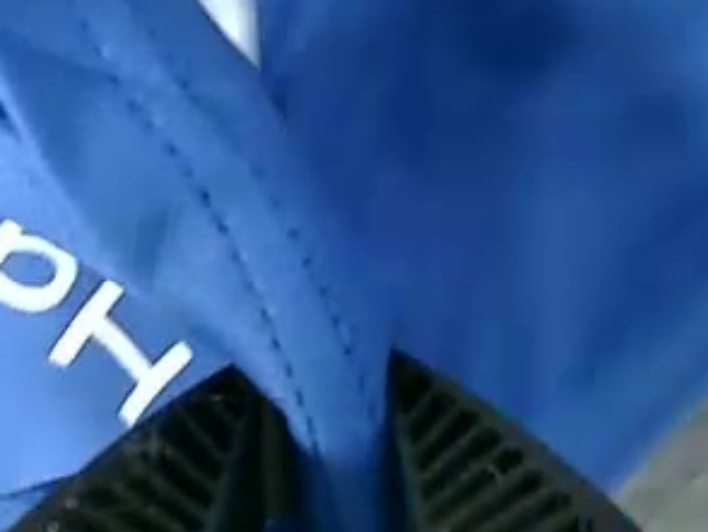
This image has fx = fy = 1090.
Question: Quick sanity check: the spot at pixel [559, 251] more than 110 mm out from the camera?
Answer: yes

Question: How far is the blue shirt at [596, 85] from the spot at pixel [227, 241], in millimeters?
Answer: 91

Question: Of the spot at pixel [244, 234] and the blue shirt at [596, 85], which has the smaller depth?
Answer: spot at pixel [244, 234]

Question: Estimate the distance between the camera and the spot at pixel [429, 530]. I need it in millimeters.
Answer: 99

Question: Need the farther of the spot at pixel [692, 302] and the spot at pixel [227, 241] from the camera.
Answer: spot at pixel [692, 302]

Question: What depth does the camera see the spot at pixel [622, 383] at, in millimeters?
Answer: 182

